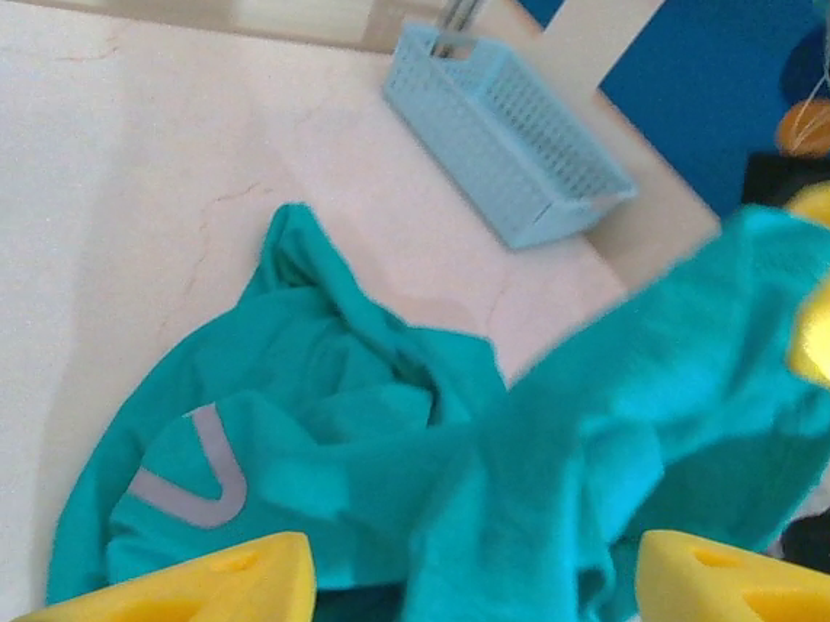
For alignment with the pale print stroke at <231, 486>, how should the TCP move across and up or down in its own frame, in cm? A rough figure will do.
11 cm left, 9 cm down
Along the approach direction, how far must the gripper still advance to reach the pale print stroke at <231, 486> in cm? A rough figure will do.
13 cm
